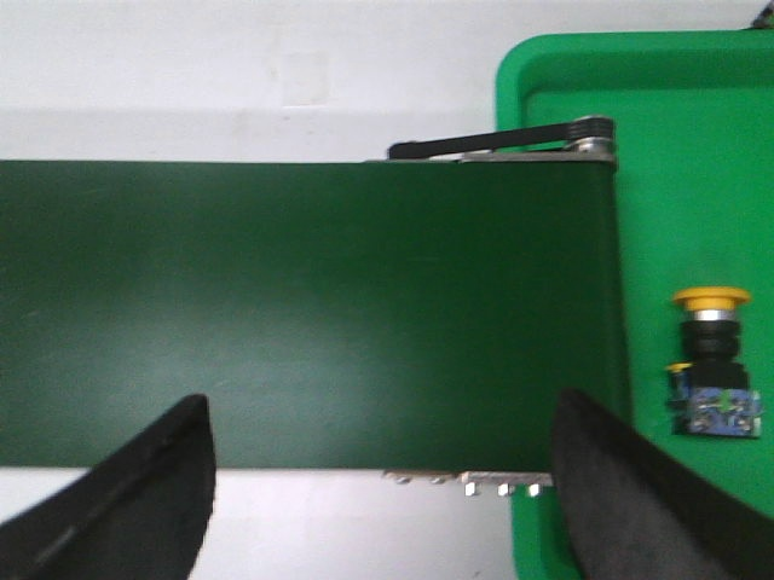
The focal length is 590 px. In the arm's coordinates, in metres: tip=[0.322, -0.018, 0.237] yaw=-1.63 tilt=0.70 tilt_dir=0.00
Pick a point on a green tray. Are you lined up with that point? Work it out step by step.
Green tray: pixel (686, 96)
Spot straight below the gripper: (415, 467)
Gap right in the picture: about 0.183 m
Gap up in the picture: about 0.230 m
Picture right, in the arm's axes = (cos(yaw), sin(yaw)) = (cos(-1.63), sin(-1.63)) = (-0.059, -0.998)
Picture up, in the arm's axes = (-sin(yaw), cos(yaw)) = (0.998, -0.059)
Move = gap right * picture right + gap up * picture up = 0.183 * (-0.059, -0.998) + 0.230 * (0.998, -0.059) = (0.219, -0.196) m
New position = tip + move = (0.322, -0.018) + (0.219, -0.196) = (0.541, -0.214) m
Length of the move = sqrt(0.219^2 + (-0.196)^2) = 0.294 m
Lined up (within 0.02 m)? 0.294 >= 0.02, so no
